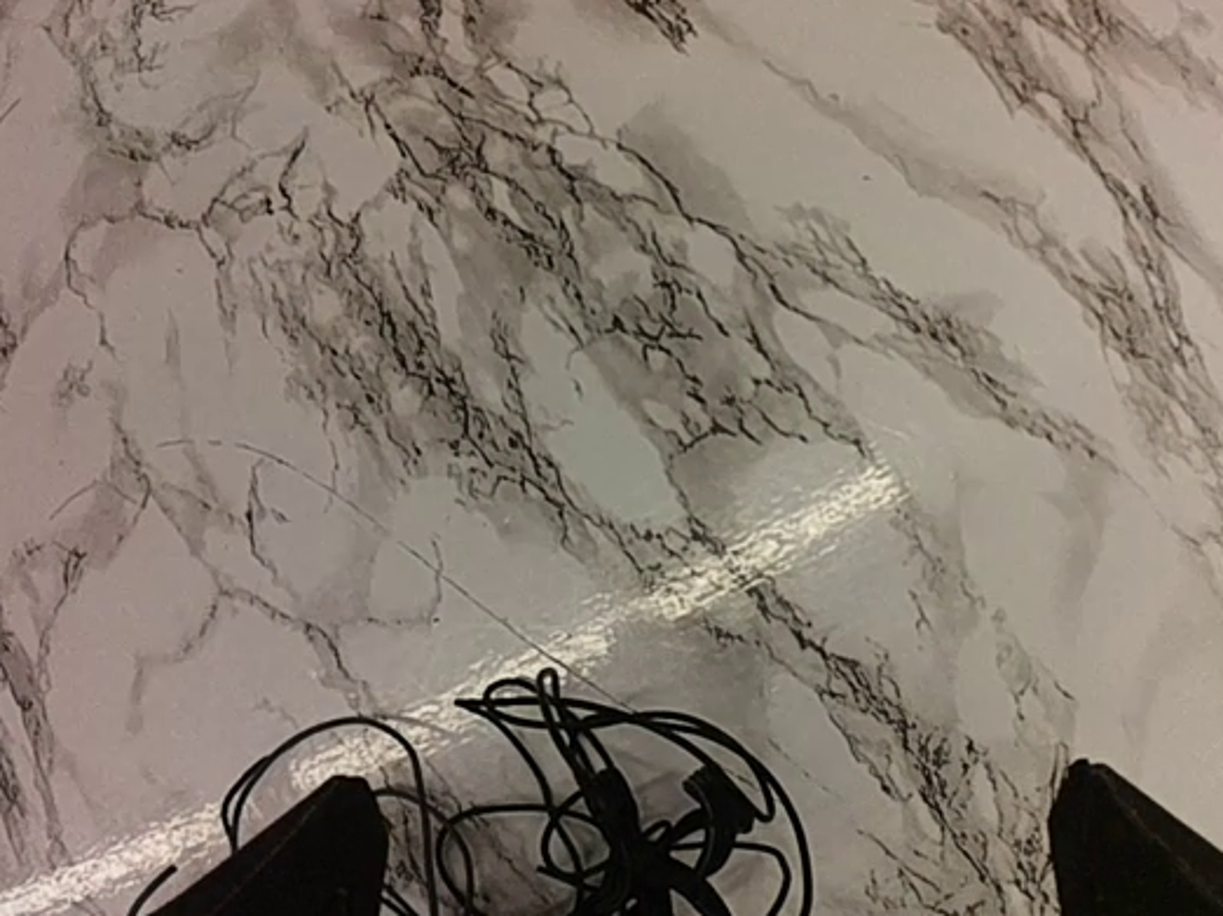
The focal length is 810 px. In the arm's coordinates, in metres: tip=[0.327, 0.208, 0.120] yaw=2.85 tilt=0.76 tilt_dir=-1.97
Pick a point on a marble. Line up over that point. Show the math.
Marble: at (851, 312)
Spot straight below the gripper: (674, 747)
Offset right in the picture ≈ 0.053 m
Offset up in the picture ≈ 0.122 m
Picture right, in the arm's axes = (cos(yaw), sin(yaw)) = (cos(2.85), sin(2.85)) = (-0.958, 0.287)
Picture up, in the arm's axes = (-sin(yaw), cos(yaw)) = (-0.287, -0.958)
Move = offset right · picture right + offset up · picture up = 0.053 · (-0.958, 0.287) + 0.122 · (-0.287, -0.958) = (-0.086, -0.102) m
Target = tip + move = (0.327, 0.208) + (-0.086, -0.102) = (0.241, 0.106) m
Distance to move = √((-0.086)² + (-0.102)²) = 0.133 m
Lined up to begin with (within 0.02 m)? 0.133 ≥ 0.02, so no
